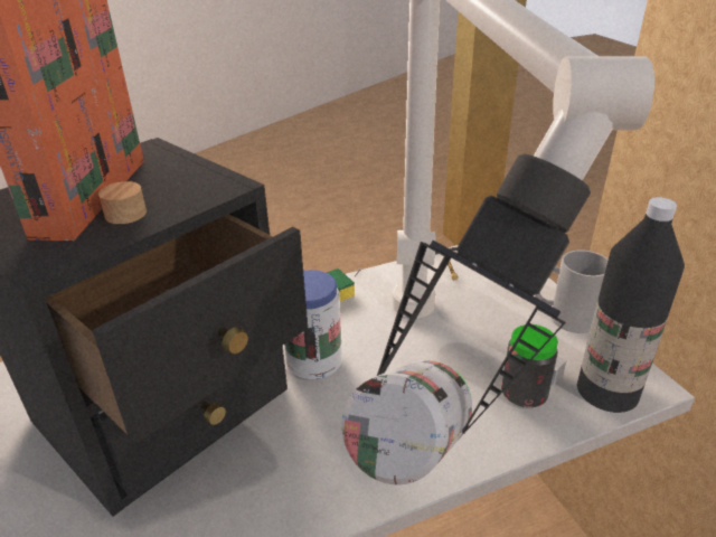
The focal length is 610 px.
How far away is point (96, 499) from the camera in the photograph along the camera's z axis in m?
0.764

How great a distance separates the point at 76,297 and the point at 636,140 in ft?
3.509

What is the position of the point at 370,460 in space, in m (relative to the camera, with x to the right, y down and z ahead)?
(0.010, 0.147, 0.468)

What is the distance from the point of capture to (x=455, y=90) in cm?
267.8

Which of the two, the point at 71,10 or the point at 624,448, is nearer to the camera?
the point at 71,10

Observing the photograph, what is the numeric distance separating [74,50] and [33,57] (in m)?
0.074

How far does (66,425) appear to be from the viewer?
69.0 centimetres

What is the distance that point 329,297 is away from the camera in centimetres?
86.0

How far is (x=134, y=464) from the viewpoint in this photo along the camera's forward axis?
2.368 feet

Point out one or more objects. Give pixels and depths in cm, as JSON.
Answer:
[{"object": "cylinder", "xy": [122, 203], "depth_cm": 64.2}, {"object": "mug", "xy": [577, 289], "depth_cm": 96.6}, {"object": "jar", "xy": [535, 373], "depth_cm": 83.2}]

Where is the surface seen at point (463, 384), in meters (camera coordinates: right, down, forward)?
(0.097, 0.106, 0.560)

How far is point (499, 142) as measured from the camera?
2.784 meters

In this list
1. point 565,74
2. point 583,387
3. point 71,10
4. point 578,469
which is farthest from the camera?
point 578,469

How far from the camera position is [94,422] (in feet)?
2.309

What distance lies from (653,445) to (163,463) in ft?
3.701

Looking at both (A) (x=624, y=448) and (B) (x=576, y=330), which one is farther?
(A) (x=624, y=448)

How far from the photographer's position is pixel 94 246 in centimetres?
61.7

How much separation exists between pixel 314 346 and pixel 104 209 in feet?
1.183
